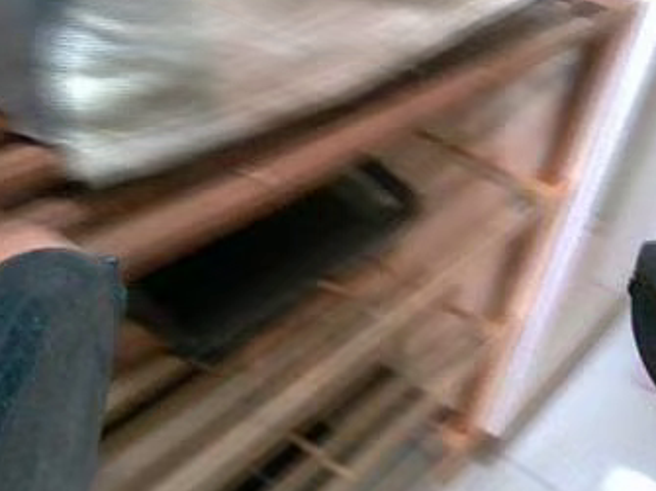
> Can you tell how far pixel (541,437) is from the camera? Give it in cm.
About 107.5 centimetres.
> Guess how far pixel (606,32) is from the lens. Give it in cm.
The depth is 68.4 centimetres.
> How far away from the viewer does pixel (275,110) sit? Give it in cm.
37.0 centimetres from the camera.
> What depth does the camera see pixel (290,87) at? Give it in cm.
I'd say 37.2 centimetres.
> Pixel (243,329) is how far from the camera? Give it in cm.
It's 52.7 centimetres away.
